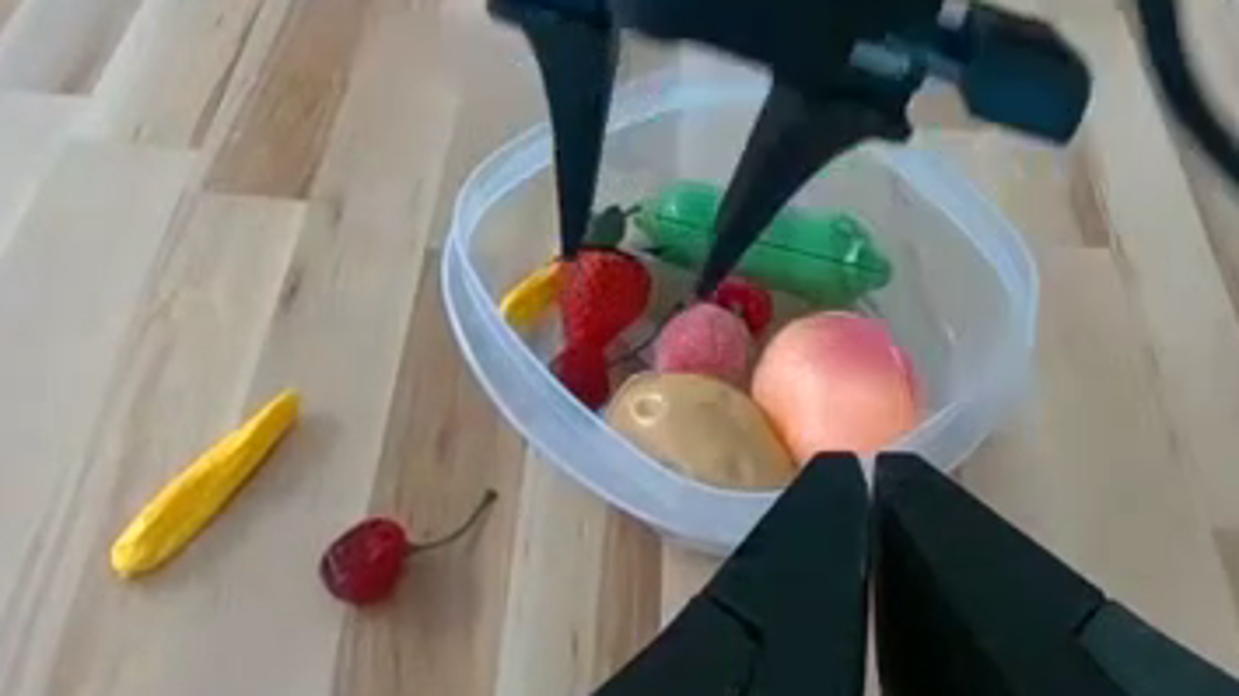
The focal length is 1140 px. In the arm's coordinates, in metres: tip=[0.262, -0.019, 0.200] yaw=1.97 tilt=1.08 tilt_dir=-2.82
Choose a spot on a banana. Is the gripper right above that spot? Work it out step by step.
Banana: at (208, 487)
Where the gripper would land: below the image
Error right in the image ≈ -0.147 m
Error up in the image ≈ 0.120 m
Image right, in the arm's axes = (cos(yaw), sin(yaw)) = (cos(1.97), sin(1.97)) = (-0.389, 0.921)
Image up, in the arm's axes = (-sin(yaw), cos(yaw)) = (-0.921, -0.389)
Move = error right × image right + error up × image up = -0.147 × (-0.389, 0.921) + 0.120 × (-0.921, -0.389) = (-0.053, -0.182) m
Target = tip + move = (0.262, -0.019) + (-0.053, -0.182) = (0.209, -0.201) m
Distance to move = √((-0.053)² + (-0.182)²) = 0.190 m
Lined up (within 0.02 m)? 0.190 ≥ 0.02, so no
